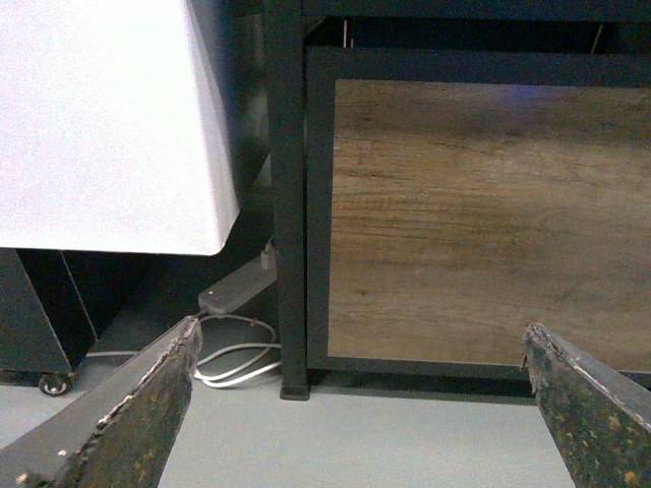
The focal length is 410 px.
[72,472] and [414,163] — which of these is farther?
[414,163]

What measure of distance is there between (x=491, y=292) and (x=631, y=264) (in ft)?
0.533

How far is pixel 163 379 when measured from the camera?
80 millimetres

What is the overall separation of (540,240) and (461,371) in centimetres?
25.0

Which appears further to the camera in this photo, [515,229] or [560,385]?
[515,229]

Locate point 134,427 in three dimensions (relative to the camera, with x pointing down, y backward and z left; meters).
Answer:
(0.032, -0.071, 0.034)

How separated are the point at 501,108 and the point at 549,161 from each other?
8.0 centimetres

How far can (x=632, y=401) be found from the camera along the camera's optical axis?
0.071m

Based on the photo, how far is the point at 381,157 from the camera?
43.2cm

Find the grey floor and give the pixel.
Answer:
(408,428)

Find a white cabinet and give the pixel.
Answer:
[103, 112]

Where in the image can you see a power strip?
[236, 291]

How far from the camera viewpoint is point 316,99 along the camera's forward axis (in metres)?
0.405

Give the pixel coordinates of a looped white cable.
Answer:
(240, 360)

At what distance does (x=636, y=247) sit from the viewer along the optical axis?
47.0 cm

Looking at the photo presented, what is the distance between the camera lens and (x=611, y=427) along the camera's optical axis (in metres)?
0.073

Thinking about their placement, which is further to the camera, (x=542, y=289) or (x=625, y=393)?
(x=542, y=289)

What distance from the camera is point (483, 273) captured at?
19.93 inches

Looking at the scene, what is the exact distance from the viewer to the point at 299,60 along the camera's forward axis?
1.248 ft

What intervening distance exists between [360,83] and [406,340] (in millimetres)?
363

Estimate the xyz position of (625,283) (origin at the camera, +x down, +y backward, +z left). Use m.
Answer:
(0.042, -0.499, -0.372)
